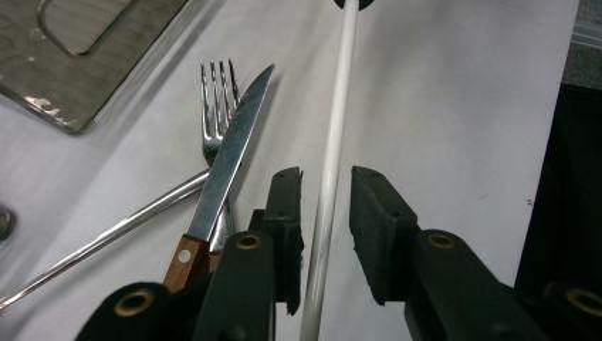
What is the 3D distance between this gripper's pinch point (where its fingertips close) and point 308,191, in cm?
4.9

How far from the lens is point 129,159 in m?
0.178

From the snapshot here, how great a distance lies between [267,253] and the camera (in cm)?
6.7

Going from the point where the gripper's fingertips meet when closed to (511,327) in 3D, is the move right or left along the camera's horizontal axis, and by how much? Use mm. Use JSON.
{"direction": "right", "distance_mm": 23}

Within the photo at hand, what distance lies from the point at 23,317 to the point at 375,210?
7.04 inches

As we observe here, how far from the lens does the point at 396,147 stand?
0.550ft

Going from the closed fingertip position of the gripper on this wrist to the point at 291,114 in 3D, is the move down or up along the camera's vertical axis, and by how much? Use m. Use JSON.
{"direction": "up", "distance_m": 0.040}

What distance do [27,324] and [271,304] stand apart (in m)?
0.165

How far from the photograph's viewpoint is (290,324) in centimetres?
13.1

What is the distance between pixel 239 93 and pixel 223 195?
0.068 m

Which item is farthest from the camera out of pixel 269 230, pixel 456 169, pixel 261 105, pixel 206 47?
pixel 206 47

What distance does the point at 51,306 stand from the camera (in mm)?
150

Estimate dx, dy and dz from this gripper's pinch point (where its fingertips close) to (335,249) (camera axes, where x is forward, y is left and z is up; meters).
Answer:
(0.036, -0.007, -0.031)

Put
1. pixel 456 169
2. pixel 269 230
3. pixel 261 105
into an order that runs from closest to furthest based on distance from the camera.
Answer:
pixel 269 230 < pixel 456 169 < pixel 261 105

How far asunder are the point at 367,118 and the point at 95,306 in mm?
169

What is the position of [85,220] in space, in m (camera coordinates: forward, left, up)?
(0.165, 0.116, -0.027)

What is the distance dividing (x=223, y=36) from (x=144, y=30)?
4.9cm

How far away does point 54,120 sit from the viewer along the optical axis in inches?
6.62

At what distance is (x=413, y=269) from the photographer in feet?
0.228

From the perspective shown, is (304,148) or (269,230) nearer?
(269,230)

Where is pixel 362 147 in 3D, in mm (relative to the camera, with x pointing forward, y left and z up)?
(169, -34, 13)

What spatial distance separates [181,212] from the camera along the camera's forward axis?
163mm

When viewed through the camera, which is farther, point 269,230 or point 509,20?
point 509,20

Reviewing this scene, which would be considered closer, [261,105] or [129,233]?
[129,233]

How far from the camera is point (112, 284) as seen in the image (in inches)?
5.97

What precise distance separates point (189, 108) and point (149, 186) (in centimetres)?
5.2

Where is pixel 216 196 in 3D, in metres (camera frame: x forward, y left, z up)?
(0.157, 0.043, -0.013)
